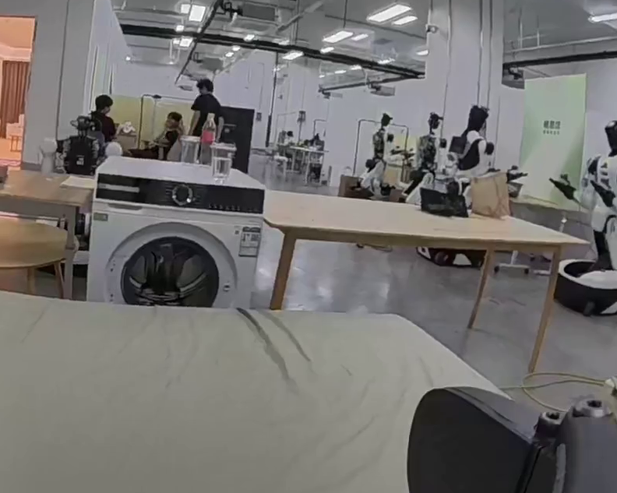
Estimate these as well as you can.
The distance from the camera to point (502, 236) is 192.7 cm.
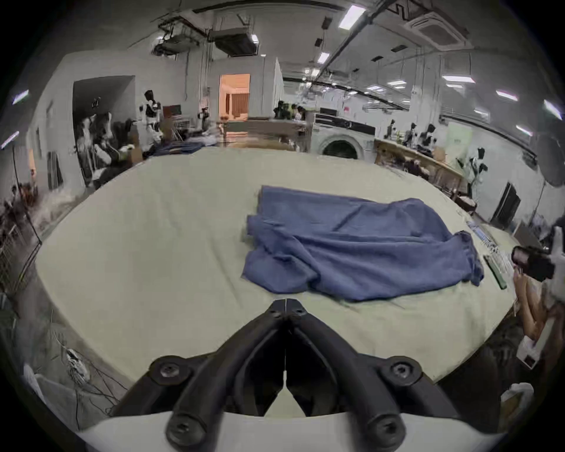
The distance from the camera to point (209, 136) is 324.1 cm.
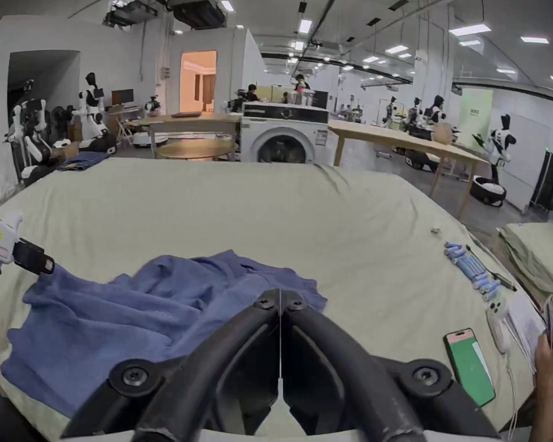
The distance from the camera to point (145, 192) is 62.9 cm.
